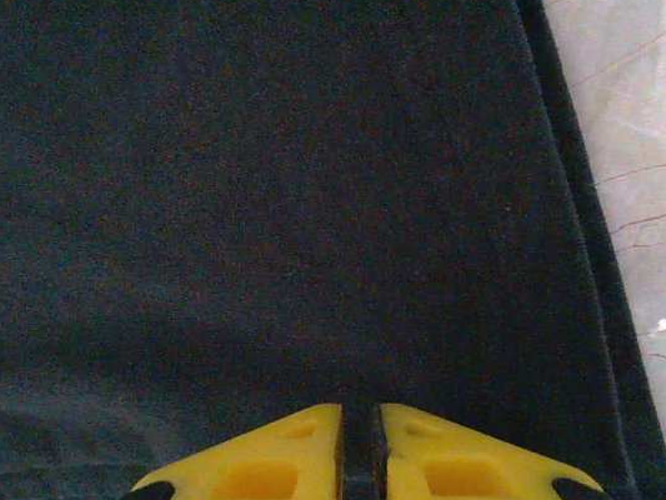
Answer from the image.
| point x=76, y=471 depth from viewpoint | 15.0 cm |
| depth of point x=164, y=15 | 10.2 cm |
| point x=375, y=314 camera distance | 10.0 cm |
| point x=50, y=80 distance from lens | 11.5 cm |
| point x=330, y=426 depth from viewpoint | 8.0 cm |
